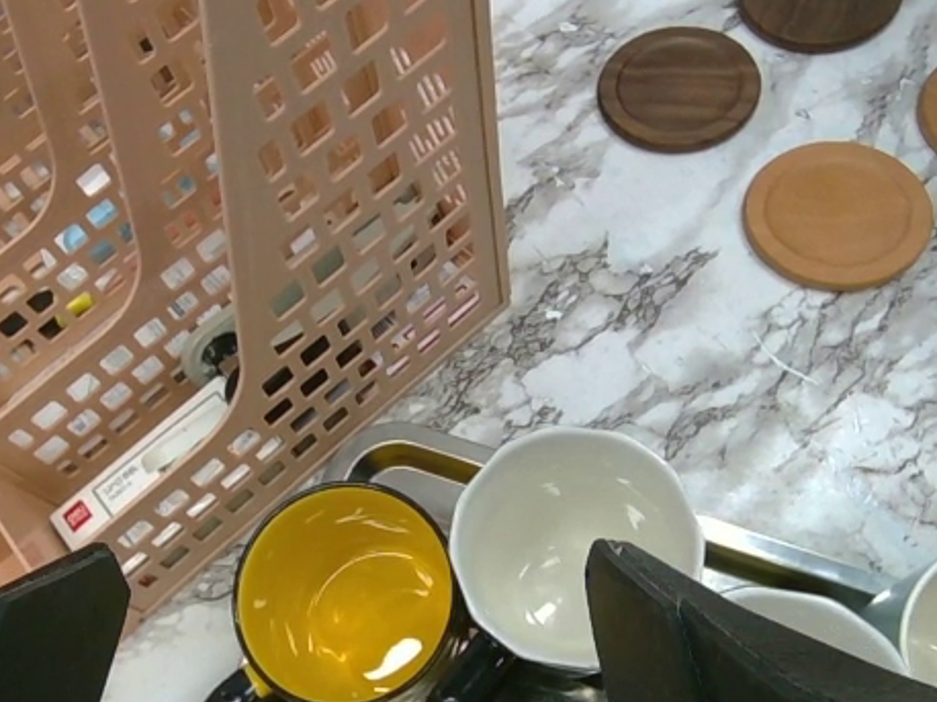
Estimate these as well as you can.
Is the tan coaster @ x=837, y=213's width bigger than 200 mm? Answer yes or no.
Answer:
No
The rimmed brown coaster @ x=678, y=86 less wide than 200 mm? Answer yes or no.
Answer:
Yes
